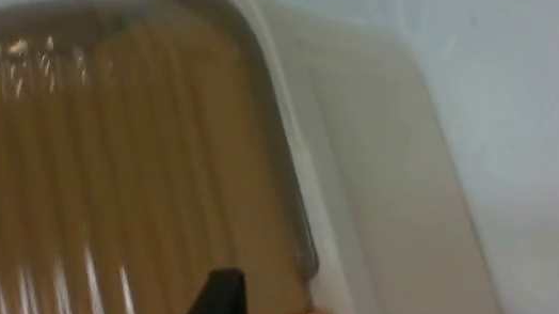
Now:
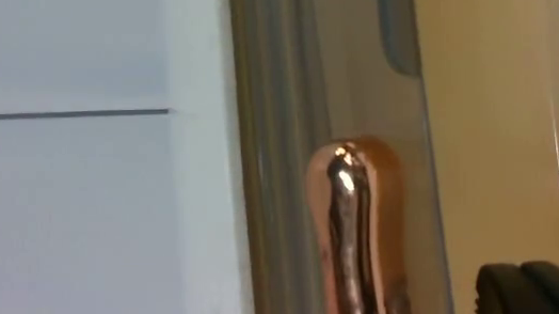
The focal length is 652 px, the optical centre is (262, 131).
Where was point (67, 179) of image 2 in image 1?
out of view
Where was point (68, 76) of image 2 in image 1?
out of view
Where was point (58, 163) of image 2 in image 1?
out of view
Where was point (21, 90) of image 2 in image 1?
out of view
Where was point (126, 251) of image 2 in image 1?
out of view
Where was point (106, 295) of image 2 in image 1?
out of view
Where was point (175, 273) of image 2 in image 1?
out of view
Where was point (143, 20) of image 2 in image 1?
out of view
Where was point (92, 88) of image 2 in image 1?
out of view
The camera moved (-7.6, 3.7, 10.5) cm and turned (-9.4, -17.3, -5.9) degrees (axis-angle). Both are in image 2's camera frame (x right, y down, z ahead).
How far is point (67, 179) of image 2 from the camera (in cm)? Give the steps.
In image 1: out of view, so can't triangulate
Depth by eye ≈ 37.1 cm
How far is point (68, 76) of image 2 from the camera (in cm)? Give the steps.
In image 1: out of view, so can't triangulate
Depth by eye ≈ 36.0 cm
